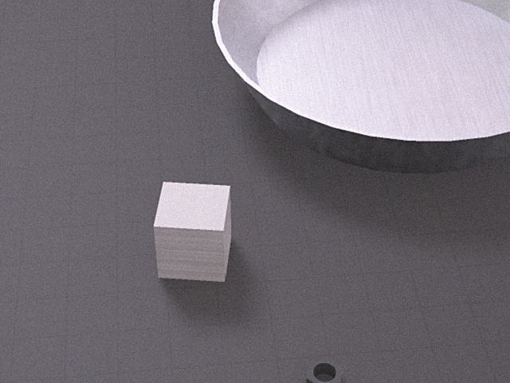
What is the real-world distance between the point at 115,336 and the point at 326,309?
0.11 metres

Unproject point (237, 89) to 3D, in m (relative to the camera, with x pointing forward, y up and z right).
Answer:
(0.661, 0.064, -0.011)

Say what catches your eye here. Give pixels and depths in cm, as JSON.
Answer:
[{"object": "nut", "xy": [324, 369], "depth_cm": 49.7}]

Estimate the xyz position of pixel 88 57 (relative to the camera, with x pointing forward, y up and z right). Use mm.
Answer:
(687, 88, -109)

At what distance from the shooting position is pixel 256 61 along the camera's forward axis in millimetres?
676

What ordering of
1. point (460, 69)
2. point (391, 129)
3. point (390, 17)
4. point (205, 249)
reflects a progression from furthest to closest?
point (390, 17)
point (460, 69)
point (391, 129)
point (205, 249)

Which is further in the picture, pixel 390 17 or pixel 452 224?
pixel 390 17

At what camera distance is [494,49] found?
0.69 metres

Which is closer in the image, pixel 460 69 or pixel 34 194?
pixel 34 194

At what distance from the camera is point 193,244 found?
52.6 cm

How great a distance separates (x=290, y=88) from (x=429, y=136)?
9.3 cm

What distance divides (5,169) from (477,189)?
27.1 cm

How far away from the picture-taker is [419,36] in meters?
0.70

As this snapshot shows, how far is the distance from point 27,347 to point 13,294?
3.7 cm

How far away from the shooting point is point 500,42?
692mm

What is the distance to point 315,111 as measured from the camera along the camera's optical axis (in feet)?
2.10

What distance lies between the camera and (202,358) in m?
0.51

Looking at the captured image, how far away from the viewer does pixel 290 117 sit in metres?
0.59
